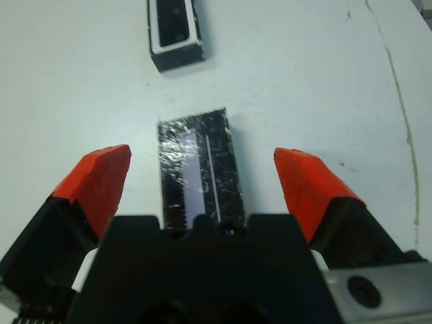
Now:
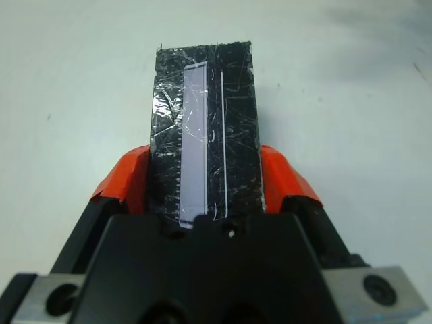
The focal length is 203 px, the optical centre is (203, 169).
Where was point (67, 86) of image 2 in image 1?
[92, 30]
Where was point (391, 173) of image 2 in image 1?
[297, 12]
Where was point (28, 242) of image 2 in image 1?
[102, 110]
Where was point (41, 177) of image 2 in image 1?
[97, 81]
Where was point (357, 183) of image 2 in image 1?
[277, 23]
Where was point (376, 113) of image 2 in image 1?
out of view
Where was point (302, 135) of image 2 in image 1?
[244, 9]
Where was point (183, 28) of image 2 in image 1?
out of view
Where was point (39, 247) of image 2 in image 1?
[109, 109]
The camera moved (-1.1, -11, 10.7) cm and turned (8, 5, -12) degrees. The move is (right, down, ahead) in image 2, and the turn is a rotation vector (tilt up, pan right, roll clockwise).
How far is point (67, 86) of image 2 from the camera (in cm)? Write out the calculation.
In image 1: (92, 30)
Lens distortion: small
With the camera's turn undone = (92, 30) rotated by (-8, -5, 12) degrees = (107, 43)
Shift in y = 43 - 86 = -43 px
Pixels from centre = 43 - 169 = -126 px
Depth = (focal length × move down - pixels from centre × move ahead) / shift = (203 × (-11) - (-126) × 10.7) / (-43) = (-2233 - (-1348.2)) / (-43) = -884.8 / (-43) = 20.6 cm
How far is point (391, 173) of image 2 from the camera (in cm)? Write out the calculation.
In image 1: (297, 12)
Lens distortion: small
With the camera's turn undone = (297, 12) rotated by (-8, -5, 12) degrees = (294, 76)
Shift in x = 294 - 391 = -97 px
Pixels from centre = 294 - 203 = 91 px
Depth = (focal length × move right - pixels from centre × move ahead) / shift = (203 × (-1.1) - 91 × 10.7) / (-97) = (-223.3 - 973.7) / (-97) = -1197 / (-97) = 12.3 cm
